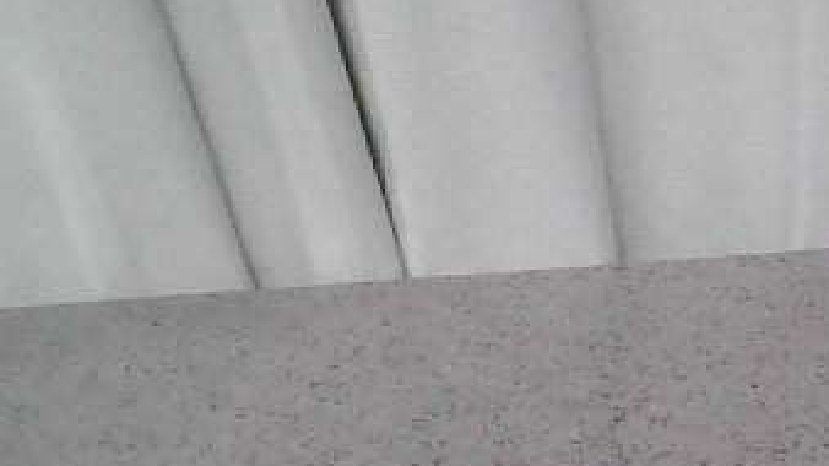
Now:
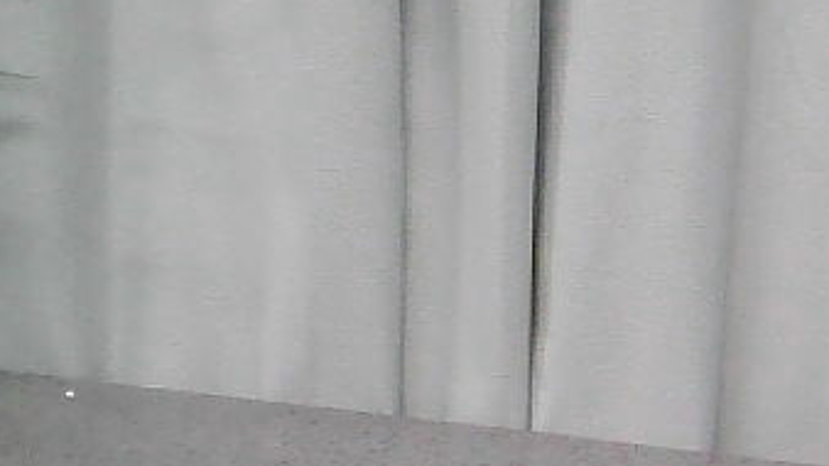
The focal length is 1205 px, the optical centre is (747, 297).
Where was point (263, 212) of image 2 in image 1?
[7, 95]
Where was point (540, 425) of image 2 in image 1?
[417, 269]
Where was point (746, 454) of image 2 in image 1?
[655, 258]
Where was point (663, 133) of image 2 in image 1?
out of view
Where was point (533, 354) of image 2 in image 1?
[386, 196]
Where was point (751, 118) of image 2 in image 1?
out of view
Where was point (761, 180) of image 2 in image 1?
out of view
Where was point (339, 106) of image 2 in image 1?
out of view
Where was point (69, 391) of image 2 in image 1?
out of view
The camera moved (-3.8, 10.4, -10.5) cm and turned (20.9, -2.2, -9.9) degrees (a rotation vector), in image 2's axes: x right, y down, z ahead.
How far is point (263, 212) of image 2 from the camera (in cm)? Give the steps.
In image 1: (7, 95)
Lens distortion: too large to triangulate
Depth ≈ 65.5 cm
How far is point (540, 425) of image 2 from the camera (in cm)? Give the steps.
In image 1: (417, 269)
Lens distortion: small
With the camera's turn undone = (417, 269) rotated by (-20.9, 2.2, 9.9) degrees = (422, 664)
Shift in y = 664 − 425 = 239 px
Pixels from centre = 664 − 297 = 367 px
Depth = (focal length × move down − pixels from centre × move ahead) / shift = (1205 × 10.4 − 367 × (-10.5)) / 239 = (12532 − (-3853.5)) / 239 = 16385.5 / 239 = 68.6 cm
